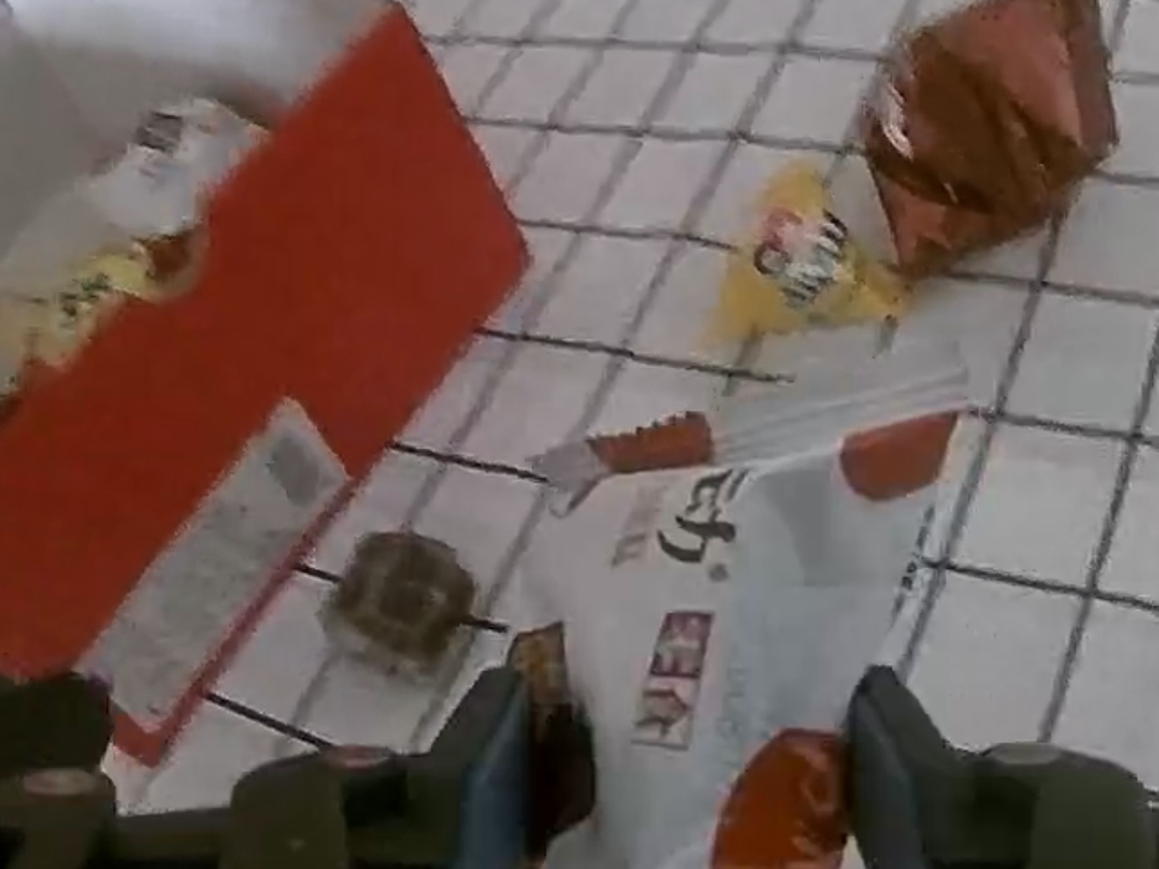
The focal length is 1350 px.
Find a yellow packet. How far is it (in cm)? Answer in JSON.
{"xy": [793, 274], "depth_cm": 36.4}
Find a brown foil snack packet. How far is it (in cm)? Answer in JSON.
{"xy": [985, 128], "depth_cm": 34.7}
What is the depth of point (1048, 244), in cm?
37.5
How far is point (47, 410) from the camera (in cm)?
29.2
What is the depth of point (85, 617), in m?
0.313
